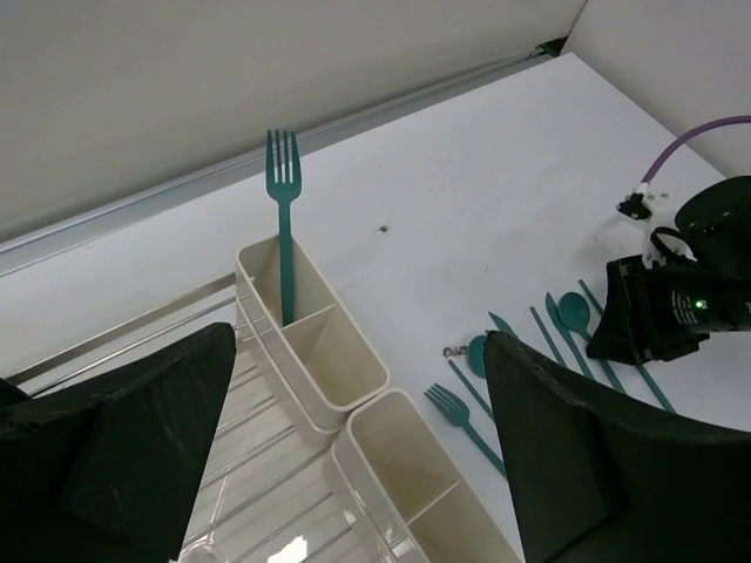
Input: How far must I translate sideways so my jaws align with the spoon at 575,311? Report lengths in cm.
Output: Right: 23.3 centimeters
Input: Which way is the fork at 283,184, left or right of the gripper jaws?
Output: Left
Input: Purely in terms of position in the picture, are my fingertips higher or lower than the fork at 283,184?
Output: Lower
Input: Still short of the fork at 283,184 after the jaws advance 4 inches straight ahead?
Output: Yes
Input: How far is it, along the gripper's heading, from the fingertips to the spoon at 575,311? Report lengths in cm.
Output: Approx. 23.1 centimeters
